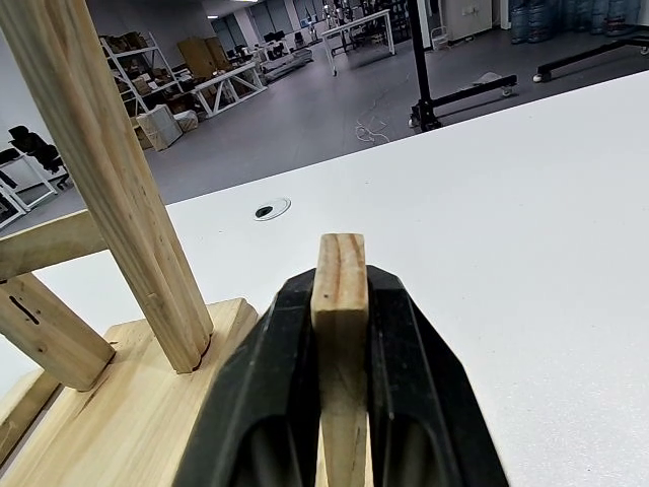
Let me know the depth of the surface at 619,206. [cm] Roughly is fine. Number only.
23
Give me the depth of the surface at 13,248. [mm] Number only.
181
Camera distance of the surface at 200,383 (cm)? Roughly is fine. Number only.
20
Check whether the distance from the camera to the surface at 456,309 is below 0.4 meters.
Yes
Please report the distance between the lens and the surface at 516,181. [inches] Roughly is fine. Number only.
11
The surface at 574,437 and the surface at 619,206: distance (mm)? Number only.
186
